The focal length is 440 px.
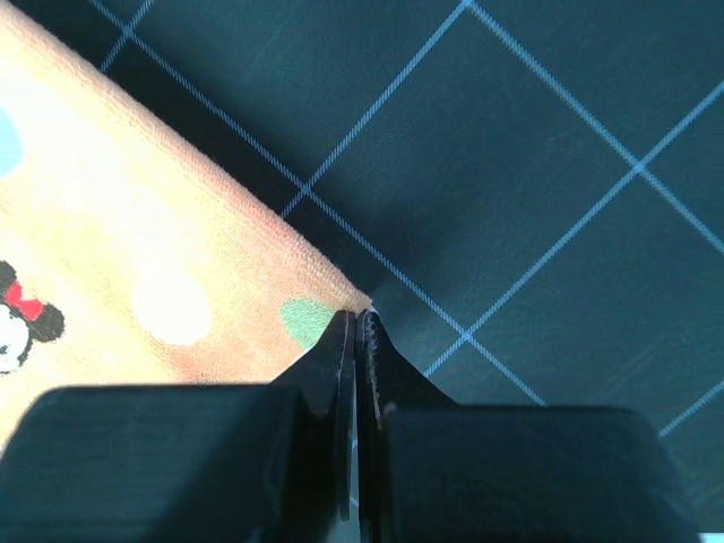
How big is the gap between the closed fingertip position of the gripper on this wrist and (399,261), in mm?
70

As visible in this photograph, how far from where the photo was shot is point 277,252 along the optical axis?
0.164m

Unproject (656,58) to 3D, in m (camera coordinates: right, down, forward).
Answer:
(0.125, -0.091, 0.187)

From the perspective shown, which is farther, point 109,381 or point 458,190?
point 109,381

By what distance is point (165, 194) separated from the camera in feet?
0.576

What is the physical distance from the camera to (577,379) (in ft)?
0.706

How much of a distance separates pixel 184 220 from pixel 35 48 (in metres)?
0.077

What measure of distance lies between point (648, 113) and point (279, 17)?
0.551ft

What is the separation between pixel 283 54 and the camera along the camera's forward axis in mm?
200

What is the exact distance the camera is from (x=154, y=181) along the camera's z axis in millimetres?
175

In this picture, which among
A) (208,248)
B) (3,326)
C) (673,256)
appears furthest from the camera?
(3,326)

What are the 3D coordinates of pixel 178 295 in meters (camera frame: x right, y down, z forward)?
(-0.085, 0.011, 0.202)

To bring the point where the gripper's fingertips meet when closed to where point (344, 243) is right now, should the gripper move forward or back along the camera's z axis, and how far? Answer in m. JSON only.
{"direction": "forward", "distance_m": 0.064}

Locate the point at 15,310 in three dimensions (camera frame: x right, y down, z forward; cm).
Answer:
(-17.8, 2.0, 22.4)

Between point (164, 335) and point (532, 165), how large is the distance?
0.628 ft

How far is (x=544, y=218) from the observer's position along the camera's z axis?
0.665ft

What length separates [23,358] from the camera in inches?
8.96

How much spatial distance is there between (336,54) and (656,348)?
0.203 m

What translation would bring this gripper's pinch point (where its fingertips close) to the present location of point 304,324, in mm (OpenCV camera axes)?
(-21, 3, 27)

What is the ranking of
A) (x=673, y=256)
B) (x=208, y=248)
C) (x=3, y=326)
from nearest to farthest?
(x=208, y=248) < (x=673, y=256) < (x=3, y=326)

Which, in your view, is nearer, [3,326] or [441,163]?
[441,163]

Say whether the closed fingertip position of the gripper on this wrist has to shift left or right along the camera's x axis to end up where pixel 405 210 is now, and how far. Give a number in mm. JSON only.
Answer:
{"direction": "right", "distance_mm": 22}

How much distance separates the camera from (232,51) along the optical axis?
201mm

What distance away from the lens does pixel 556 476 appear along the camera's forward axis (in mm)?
30

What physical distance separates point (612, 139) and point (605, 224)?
37 mm

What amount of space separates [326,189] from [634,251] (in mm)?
145
